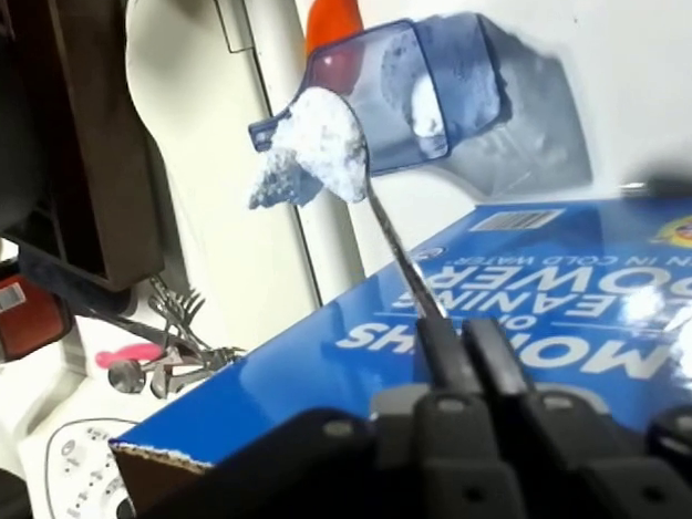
Which of point (131, 414) or point (49, 199) is the shorter distance from the camera?
point (49, 199)
Compared with point (561, 262), is point (269, 59) closer to the camera? Yes or no?
no
Tell me how far into the scene point (107, 47) sits, measured from the camera. (in mm) Roughly is fine.
581
depth from camera for point (399, 81)
(in mm) Roughly is fine.
363
